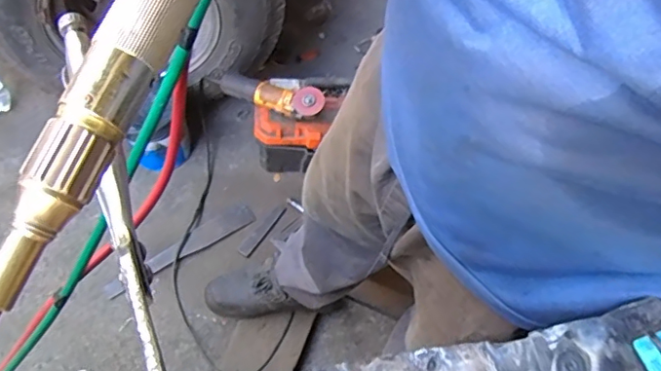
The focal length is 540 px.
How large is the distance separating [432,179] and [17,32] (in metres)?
1.167

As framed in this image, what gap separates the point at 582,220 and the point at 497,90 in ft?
0.369

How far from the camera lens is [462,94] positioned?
32.5 cm

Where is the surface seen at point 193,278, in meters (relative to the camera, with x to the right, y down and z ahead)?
(-0.338, 0.228, 1.321)

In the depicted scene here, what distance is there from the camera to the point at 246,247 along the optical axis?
54.58 inches

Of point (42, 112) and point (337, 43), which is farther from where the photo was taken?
point (337, 43)

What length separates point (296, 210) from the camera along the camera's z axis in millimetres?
1465

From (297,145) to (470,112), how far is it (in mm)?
1081

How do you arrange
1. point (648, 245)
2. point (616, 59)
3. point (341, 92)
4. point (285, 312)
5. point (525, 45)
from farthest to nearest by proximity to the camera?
1. point (341, 92)
2. point (285, 312)
3. point (648, 245)
4. point (525, 45)
5. point (616, 59)

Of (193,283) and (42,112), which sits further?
(42,112)

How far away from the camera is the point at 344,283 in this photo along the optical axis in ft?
3.276

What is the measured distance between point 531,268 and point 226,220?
1.053 m

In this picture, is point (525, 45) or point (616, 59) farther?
point (525, 45)

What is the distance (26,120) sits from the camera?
4.996 ft

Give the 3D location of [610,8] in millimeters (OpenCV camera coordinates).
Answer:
(115, -73, 234)

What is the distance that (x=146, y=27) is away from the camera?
19.4 centimetres

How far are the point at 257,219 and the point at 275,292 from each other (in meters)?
0.302

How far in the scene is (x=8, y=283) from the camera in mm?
173

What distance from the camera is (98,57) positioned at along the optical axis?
0.189 meters

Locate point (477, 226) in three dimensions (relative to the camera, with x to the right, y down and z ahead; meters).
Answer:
(0.115, 0.032, 0.441)

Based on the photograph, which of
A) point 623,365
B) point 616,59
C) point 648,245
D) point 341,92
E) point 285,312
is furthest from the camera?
point 341,92

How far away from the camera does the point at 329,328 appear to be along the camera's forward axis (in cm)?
129.4

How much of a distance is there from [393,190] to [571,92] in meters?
0.333
